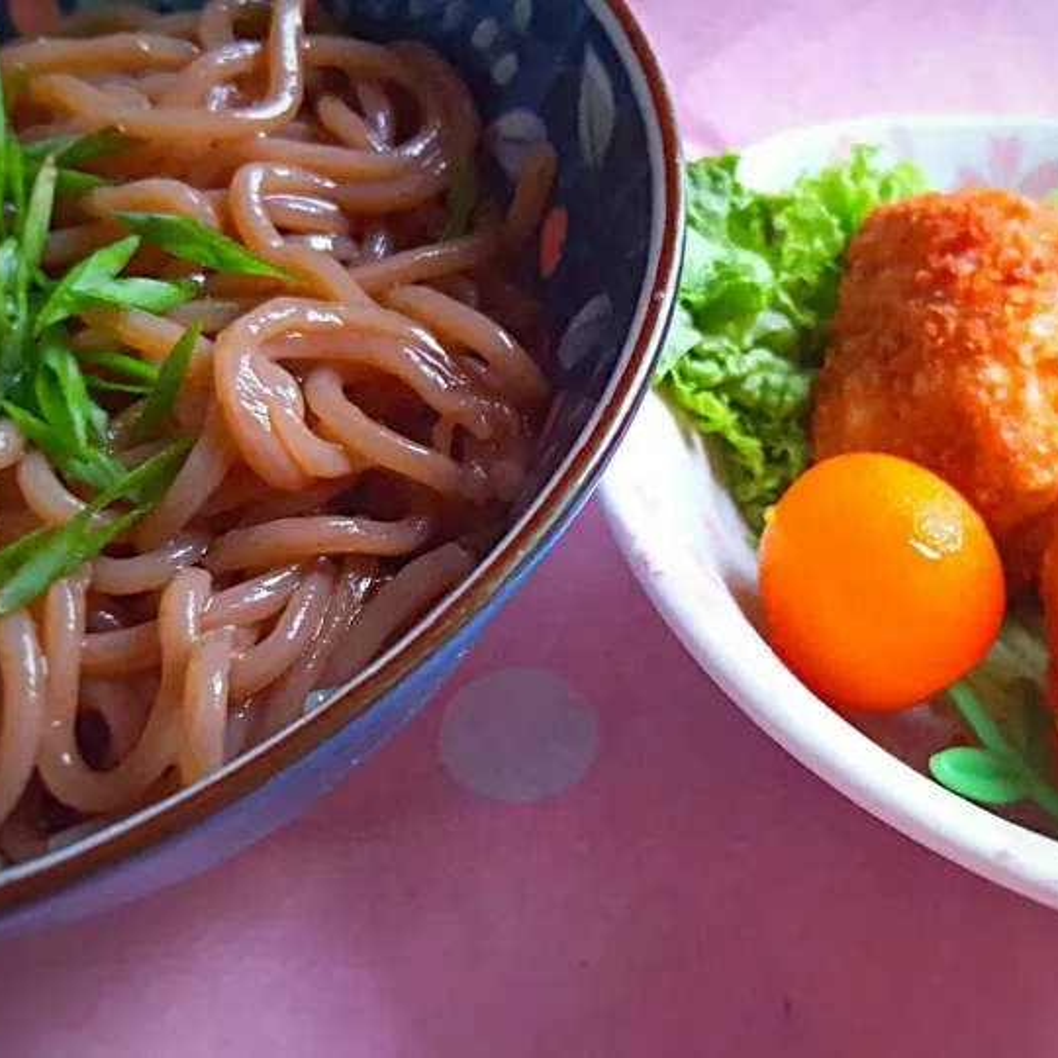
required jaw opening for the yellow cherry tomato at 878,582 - 26 mm.
